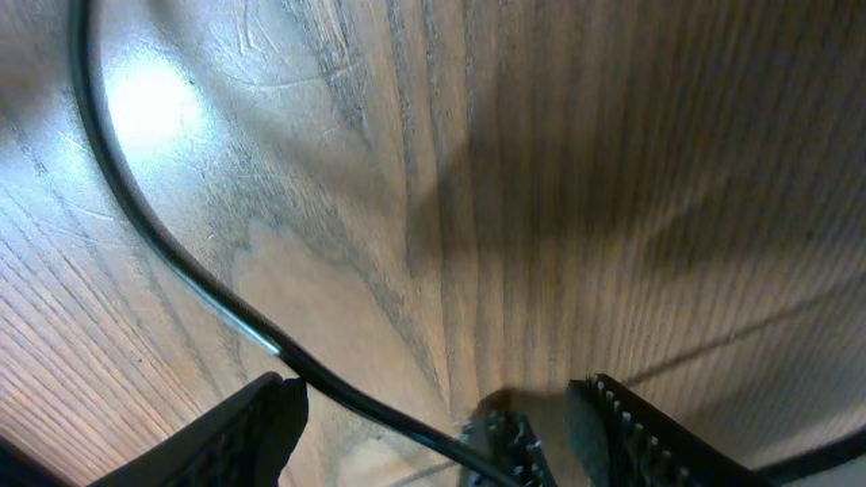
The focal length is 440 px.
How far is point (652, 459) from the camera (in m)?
0.067
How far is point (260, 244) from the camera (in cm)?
12.3
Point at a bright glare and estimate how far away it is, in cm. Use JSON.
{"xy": [152, 96], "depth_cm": 9.8}
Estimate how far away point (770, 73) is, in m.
0.091
